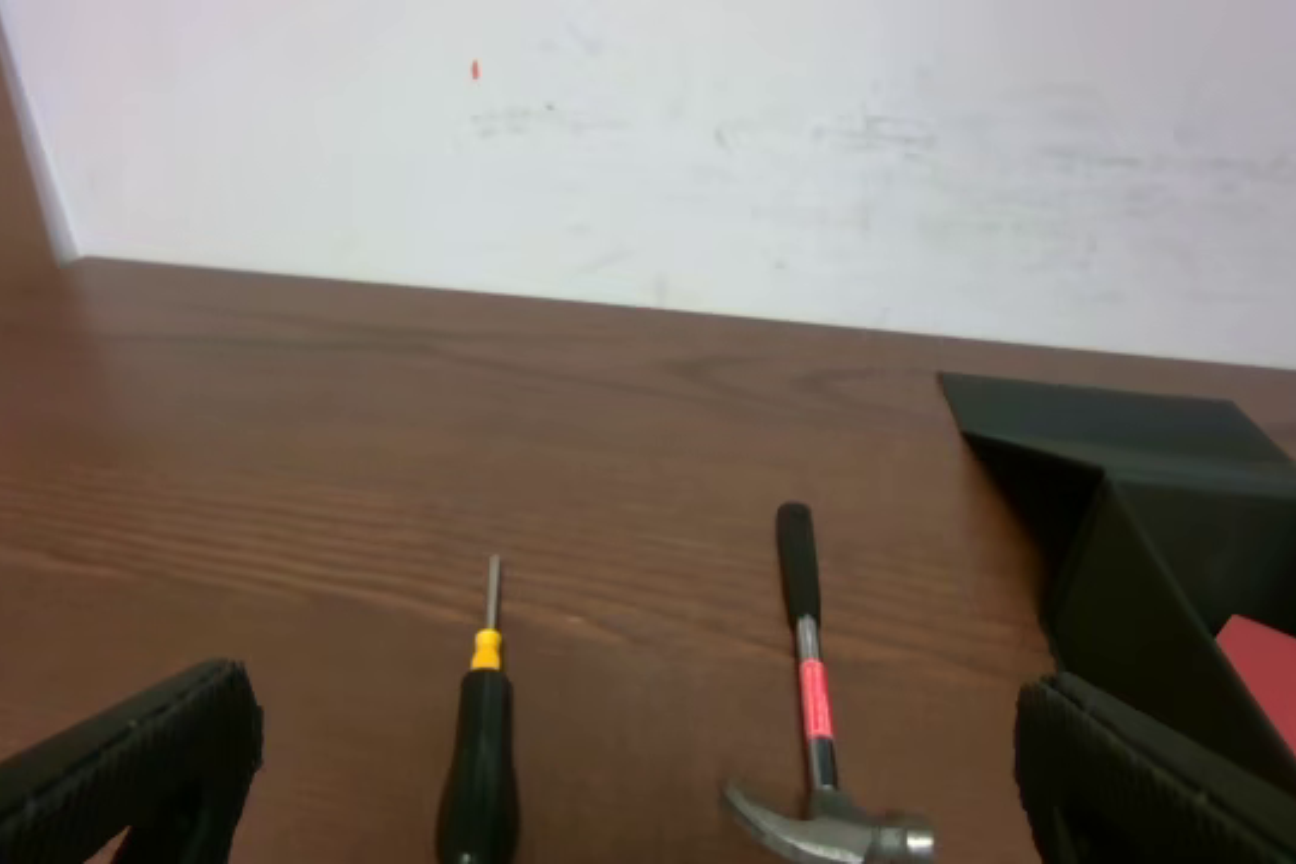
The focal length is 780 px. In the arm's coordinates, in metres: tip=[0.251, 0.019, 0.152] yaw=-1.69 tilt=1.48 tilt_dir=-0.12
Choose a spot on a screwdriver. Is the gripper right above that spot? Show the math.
Screwdriver: at (478, 807)
Going straight down, the gripper lands: below the picture
Gap right in the picture ≈ -0.043 m
Gap up in the picture ≈ 0.081 m
Picture right, in the arm's axes = (cos(yaw), sin(yaw)) = (cos(-1.69), sin(-1.69)) = (-0.119, -0.993)
Picture up, in the arm's axes = (-sin(yaw), cos(yaw)) = (0.993, -0.119)
Move = gap right × picture right + gap up × picture up = -0.043 × (-0.119, -0.993) + 0.081 × (0.993, -0.119) = (0.086, 0.033) m
New position = tip + move = (0.251, 0.019) + (0.086, 0.033) = (0.337, 0.052) m
Length of the move = √(0.086² + 0.033²) = 0.092 m
Lined up (within 0.02 m)? 0.092 ≥ 0.02, so no
